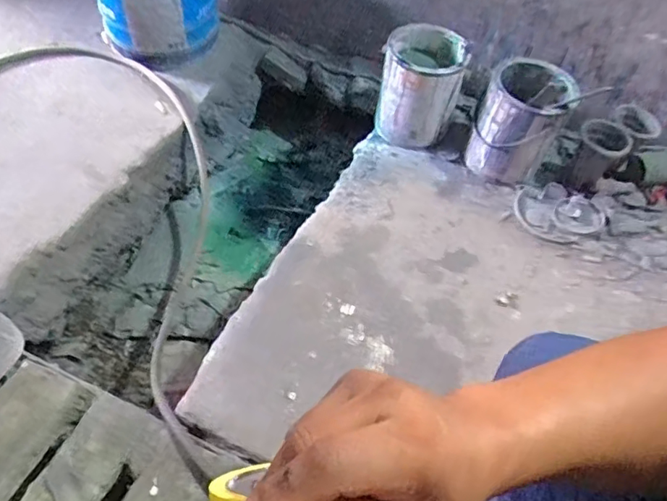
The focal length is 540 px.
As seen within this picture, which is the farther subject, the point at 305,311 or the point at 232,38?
the point at 232,38

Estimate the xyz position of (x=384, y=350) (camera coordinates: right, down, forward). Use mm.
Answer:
(85, 165, 894)

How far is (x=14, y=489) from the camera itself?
0.762m

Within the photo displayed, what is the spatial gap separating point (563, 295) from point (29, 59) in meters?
1.329

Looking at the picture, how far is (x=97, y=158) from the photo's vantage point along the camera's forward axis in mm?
1105

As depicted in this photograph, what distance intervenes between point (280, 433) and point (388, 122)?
0.710 meters

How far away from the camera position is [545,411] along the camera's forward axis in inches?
11.38

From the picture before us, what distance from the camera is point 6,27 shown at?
1.384 m

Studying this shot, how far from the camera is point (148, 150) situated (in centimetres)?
115.1

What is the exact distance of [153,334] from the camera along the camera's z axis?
115.0 centimetres

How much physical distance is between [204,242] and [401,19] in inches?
29.58

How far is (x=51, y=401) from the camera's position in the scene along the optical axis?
0.818 metres

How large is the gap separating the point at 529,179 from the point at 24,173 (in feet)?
3.442

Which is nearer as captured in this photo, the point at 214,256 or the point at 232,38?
the point at 214,256

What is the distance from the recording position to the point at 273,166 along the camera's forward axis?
152.1cm

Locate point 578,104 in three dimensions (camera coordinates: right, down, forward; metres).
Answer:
(0.456, -0.272, 1.005)

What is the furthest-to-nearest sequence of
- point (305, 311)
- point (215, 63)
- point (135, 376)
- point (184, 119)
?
point (215, 63) > point (184, 119) > point (135, 376) > point (305, 311)

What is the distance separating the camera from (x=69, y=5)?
1.391 meters

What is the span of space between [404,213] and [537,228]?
26.9 cm

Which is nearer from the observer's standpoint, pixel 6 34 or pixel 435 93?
pixel 435 93

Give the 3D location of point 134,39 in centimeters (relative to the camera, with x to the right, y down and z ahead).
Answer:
(-45.5, -48.1, 123.1)

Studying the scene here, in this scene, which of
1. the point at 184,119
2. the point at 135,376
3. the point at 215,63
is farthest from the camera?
the point at 215,63

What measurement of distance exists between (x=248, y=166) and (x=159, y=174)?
337mm
